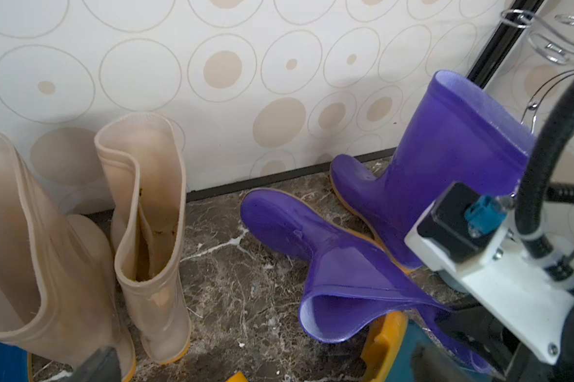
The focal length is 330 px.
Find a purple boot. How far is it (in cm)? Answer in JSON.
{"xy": [465, 141], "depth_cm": 38.0}
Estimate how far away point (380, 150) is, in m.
0.755
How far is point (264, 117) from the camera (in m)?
0.571
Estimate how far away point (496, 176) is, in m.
0.359
